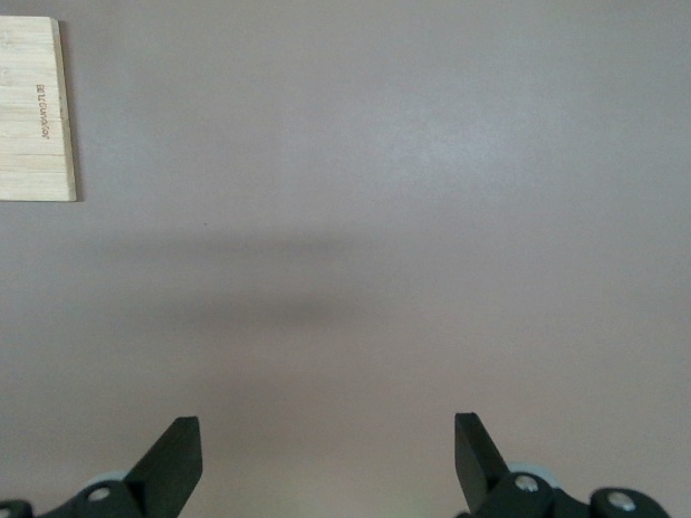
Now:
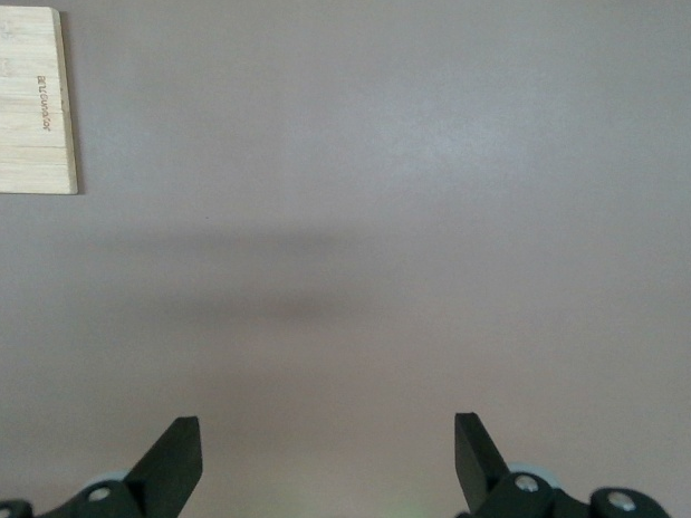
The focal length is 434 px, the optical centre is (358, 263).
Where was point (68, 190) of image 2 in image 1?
[67, 197]
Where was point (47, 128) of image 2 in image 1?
[46, 136]
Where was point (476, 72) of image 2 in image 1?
[471, 77]
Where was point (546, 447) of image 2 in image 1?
[546, 451]
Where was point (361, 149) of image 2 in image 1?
[358, 154]
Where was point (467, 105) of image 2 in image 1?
[463, 110]
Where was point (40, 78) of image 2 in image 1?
[39, 87]
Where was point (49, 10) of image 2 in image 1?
[48, 20]
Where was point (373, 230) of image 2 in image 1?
[370, 235]
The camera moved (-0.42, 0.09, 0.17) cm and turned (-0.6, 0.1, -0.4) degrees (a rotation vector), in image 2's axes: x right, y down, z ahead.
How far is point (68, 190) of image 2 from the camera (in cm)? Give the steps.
Same point in image 1: (67, 197)
Lens distortion: small
Without the rotation = (67, 197) rotated by (0.6, -0.1, 0.4) degrees = (66, 190)
Parallax in x = 66 - 68 = -2 px, too small to triangulate
Depth by eye: about 59.5 cm
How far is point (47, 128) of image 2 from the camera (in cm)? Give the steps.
Same point in image 1: (46, 136)
Lens distortion: small
Without the rotation = (46, 136) rotated by (0.6, -0.1, 0.4) degrees = (45, 129)
Parallax in x = 45 - 47 = -2 px, too small to triangulate
Depth by eye: about 57.7 cm
